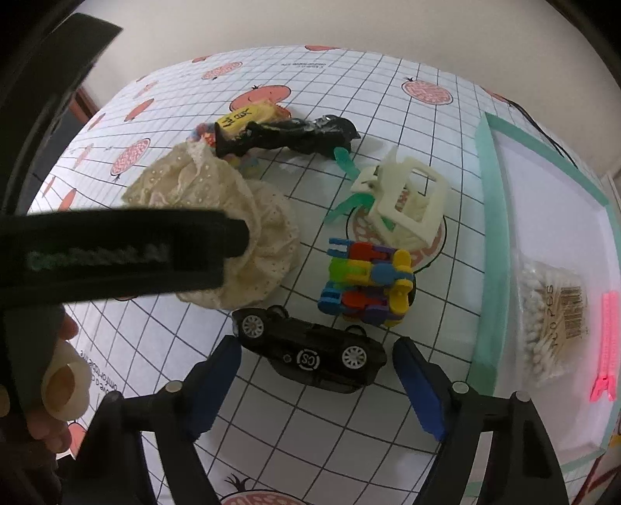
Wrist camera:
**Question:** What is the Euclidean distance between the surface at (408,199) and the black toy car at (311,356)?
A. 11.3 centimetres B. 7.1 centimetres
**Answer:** A

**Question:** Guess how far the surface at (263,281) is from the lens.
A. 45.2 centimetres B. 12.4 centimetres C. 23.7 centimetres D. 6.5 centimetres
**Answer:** B

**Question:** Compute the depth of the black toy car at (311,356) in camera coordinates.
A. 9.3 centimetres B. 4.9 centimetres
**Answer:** A

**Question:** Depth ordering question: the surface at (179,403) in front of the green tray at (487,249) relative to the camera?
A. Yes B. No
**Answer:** A

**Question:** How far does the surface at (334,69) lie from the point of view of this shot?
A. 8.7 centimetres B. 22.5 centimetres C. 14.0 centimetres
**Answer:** B

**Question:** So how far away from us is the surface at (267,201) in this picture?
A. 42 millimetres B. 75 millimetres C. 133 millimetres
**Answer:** C

